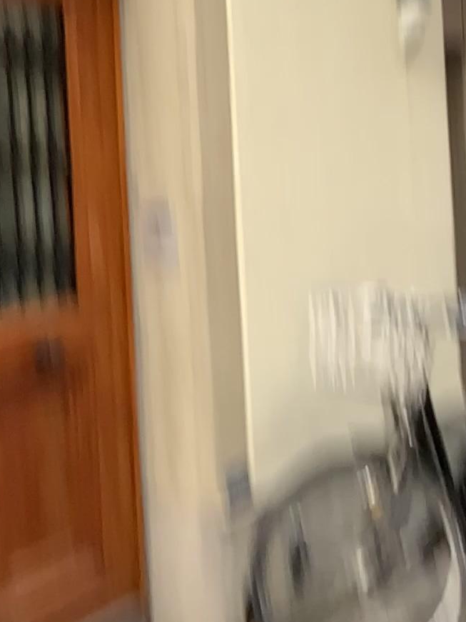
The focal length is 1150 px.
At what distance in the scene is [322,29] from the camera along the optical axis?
3.86 meters

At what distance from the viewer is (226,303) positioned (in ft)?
11.2

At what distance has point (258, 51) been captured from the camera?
346cm

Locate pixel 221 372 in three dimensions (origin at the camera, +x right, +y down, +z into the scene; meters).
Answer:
(-0.04, 0.18, 3.43)

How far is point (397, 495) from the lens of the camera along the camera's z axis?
13.0 feet

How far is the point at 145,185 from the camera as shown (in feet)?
10.8

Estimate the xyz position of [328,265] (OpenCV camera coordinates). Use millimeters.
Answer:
(328, -159, 3997)

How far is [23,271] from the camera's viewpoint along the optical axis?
3.12 meters

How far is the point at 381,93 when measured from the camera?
431cm

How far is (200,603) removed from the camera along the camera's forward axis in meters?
3.48

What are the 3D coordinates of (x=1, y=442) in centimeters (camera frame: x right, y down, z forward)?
(-61, 35, 307)

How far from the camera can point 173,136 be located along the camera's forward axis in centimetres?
327
